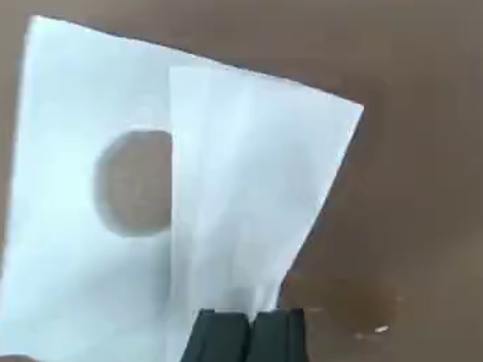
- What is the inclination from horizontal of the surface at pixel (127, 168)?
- 2 deg
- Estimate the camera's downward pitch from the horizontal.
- 68 deg
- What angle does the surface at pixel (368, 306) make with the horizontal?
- 1 deg
